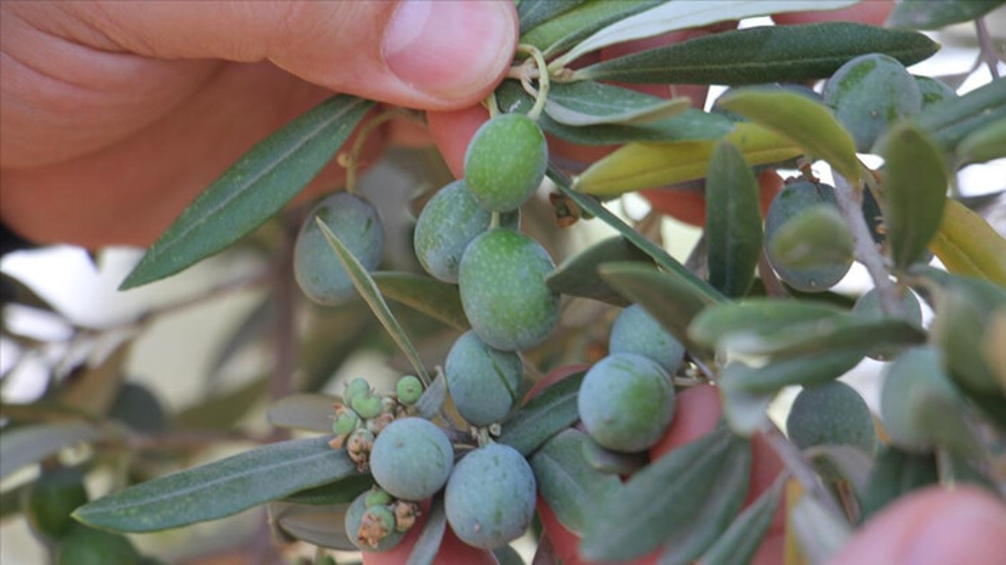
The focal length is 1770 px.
camera-to-olive fruit at x=508, y=289 distance: 9.5 in
camera depth of the olive leaf at x=760, y=55: 10.2 in
distance from camera to the spot at x=508, y=170: 9.5 in
